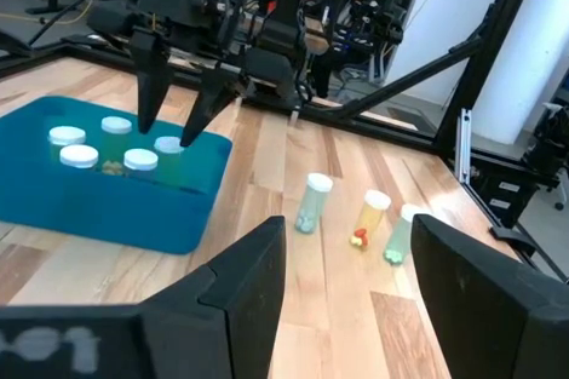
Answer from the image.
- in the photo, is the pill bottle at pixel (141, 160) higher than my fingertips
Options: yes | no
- yes
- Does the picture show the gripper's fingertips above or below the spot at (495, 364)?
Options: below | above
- above
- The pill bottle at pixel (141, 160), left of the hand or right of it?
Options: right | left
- left
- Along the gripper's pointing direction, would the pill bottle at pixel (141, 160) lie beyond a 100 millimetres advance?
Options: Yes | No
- Yes
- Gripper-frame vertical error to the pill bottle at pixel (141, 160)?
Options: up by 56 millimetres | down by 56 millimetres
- down by 56 millimetres
